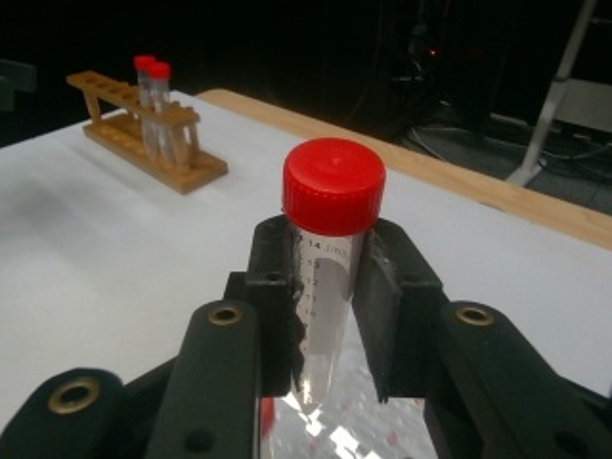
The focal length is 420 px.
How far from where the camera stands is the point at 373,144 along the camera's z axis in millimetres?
602

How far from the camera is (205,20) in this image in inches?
59.50

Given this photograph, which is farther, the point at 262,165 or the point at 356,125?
the point at 356,125

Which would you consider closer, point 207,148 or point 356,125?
point 207,148

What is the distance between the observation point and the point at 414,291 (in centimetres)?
7.2

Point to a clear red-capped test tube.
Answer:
[331, 259]

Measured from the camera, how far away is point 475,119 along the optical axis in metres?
1.724

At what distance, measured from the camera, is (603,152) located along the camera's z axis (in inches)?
72.25

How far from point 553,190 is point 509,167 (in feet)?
0.685

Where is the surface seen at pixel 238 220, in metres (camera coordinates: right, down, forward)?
(-0.070, -0.009, 0.422)

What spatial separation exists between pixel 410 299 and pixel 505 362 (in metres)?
0.018

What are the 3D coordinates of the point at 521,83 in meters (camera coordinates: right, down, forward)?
(0.998, -0.682, 1.976)

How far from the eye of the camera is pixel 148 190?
0.467 m

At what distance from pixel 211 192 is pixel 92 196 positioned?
134mm

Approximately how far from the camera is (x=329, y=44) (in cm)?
157.7

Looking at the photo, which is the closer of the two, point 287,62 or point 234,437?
point 234,437

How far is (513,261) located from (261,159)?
306mm

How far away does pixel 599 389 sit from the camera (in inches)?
11.02
